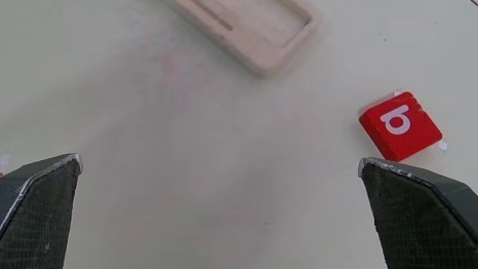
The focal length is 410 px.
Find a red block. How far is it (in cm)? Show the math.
Position in the image: (400, 127)
Endpoints: (383, 103), (417, 151)
Size in pixels = sqrt((417 - 383)^2 + (151 - 103)^2) = 59 px
Actual size ≈ 2.9 cm
Distance from the camera = focal length * actual size / size in pixels = 410 * 2.9 / 59 = 20.2 cm
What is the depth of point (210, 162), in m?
0.187
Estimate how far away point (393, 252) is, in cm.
8.6
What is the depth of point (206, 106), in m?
0.202
